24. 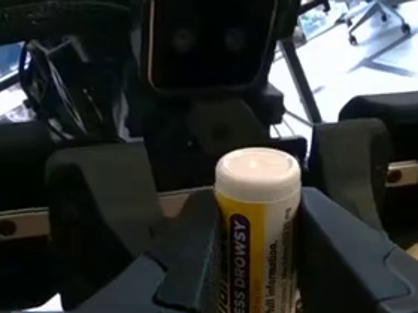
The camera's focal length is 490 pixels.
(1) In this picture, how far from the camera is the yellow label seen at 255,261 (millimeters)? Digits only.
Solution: 97
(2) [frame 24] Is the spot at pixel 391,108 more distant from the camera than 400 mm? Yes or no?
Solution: No.
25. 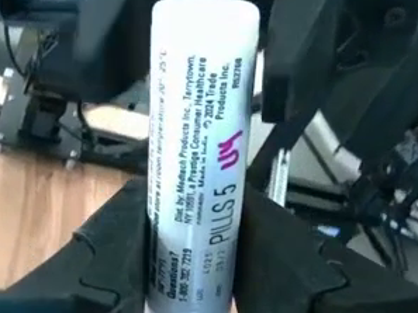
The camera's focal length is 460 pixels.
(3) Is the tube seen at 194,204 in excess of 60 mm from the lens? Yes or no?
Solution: Yes.
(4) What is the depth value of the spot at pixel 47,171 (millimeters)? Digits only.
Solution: 634
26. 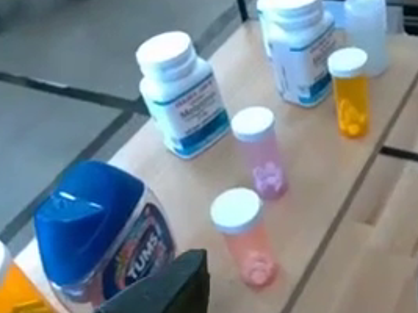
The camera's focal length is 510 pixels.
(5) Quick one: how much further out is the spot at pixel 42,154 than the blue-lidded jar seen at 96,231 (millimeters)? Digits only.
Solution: 1998
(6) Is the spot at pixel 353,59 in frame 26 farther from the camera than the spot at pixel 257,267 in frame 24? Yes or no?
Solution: Yes.
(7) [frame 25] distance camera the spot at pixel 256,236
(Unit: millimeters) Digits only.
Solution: 83
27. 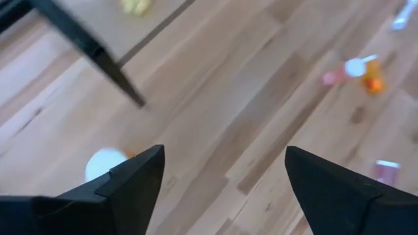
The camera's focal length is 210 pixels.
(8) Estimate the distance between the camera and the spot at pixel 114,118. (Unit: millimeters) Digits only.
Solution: 303
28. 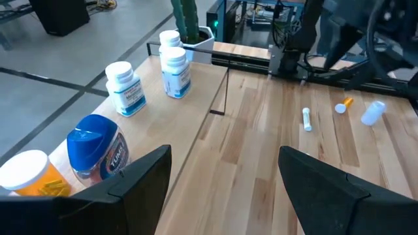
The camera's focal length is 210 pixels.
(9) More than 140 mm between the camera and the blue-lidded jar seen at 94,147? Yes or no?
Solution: Yes.
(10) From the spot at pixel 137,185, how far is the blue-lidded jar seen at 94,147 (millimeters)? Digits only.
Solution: 189
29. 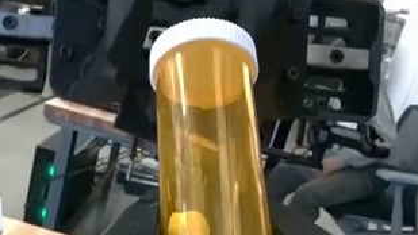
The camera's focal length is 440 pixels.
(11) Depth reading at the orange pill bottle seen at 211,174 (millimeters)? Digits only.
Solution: 88
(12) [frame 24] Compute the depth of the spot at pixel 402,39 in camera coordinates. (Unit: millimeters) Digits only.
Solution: 3251
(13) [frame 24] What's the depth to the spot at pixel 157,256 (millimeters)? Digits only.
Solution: 74
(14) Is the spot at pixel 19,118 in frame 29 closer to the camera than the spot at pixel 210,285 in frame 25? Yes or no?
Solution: No.
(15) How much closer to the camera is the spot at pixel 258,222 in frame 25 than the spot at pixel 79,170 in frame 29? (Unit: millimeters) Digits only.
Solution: 1935
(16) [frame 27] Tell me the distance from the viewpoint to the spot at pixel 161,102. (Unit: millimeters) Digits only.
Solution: 314
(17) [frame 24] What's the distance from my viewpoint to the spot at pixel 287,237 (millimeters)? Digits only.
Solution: 94
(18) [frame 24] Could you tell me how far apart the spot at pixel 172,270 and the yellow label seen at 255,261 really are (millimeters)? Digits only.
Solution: 31
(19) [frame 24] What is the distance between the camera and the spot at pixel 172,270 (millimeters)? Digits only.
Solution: 69
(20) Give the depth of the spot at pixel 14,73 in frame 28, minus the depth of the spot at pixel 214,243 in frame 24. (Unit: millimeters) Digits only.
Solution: 2118
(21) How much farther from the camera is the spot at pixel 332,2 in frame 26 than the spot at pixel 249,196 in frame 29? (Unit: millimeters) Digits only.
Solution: 344
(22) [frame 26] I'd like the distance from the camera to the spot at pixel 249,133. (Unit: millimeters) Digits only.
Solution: 306
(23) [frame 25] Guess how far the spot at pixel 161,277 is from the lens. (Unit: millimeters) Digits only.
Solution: 89
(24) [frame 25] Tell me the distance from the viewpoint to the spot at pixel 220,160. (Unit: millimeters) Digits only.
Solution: 80
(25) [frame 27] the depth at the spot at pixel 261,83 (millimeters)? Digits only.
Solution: 339
